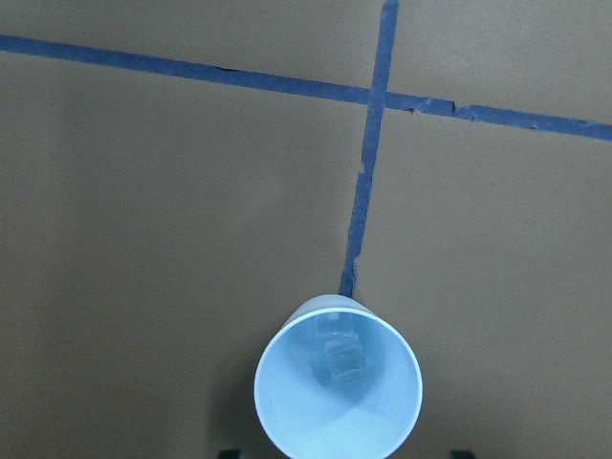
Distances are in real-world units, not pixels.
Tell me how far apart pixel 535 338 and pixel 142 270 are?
0.841 ft

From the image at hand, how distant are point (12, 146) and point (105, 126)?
6.1 centimetres

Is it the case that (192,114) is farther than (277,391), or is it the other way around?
(192,114)

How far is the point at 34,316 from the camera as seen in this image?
0.285 metres

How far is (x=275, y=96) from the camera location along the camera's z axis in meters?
0.276

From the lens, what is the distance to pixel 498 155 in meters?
0.277

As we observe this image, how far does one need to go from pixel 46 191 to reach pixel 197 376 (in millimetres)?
152

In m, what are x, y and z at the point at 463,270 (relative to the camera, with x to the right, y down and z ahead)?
(0.099, 0.027, 0.281)

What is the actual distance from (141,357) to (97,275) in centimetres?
6.0

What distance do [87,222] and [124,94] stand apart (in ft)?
0.277

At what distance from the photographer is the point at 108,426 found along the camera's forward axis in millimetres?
289

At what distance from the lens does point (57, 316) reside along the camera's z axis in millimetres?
285

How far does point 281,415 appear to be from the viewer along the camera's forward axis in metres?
0.225

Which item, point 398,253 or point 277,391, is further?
point 398,253

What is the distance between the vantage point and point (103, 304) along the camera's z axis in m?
0.285

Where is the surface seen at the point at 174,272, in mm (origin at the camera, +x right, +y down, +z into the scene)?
(-85, 28, 283)

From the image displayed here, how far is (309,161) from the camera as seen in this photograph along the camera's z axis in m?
0.278

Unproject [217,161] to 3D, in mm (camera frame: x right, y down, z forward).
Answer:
(-57, -42, 279)

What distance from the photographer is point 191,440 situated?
0.948 ft

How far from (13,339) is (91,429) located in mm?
77

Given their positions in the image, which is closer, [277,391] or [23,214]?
[277,391]
